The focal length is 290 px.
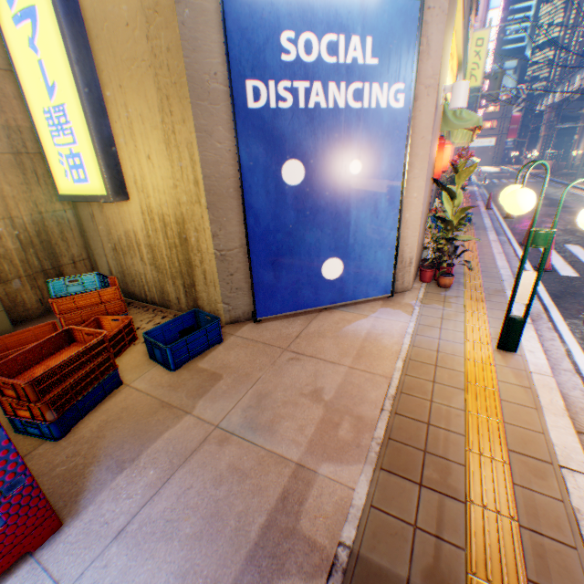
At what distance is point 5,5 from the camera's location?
165 inches

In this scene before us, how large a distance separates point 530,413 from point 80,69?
7074 mm

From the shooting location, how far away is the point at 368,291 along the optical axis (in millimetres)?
5430

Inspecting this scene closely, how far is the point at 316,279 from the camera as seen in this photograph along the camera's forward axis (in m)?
5.01

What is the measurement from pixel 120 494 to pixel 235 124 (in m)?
4.20

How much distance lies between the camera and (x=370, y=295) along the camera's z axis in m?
5.47

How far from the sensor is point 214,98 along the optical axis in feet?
12.5

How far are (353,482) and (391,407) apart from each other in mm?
987

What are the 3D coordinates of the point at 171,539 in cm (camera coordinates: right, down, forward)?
(-90, 184, 217)

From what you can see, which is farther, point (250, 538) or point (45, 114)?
point (45, 114)

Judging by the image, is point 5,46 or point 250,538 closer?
point 250,538

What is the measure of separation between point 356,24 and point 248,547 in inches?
223

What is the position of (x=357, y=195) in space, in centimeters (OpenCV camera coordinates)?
(104, -153, 465)

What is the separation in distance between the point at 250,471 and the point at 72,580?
134 centimetres

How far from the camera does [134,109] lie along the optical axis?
13.8 feet

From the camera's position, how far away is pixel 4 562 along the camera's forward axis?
1.95 meters

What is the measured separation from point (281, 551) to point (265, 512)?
290 millimetres

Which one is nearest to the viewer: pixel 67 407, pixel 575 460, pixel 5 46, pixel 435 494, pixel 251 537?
pixel 251 537

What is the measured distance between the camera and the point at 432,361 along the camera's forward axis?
3.91m

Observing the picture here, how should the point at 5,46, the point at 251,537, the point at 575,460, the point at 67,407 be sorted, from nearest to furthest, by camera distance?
1. the point at 251,537
2. the point at 575,460
3. the point at 67,407
4. the point at 5,46

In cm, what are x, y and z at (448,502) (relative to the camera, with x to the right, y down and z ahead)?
(124, 167, 232)

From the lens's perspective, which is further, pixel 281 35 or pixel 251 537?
pixel 281 35

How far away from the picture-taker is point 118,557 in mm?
2086
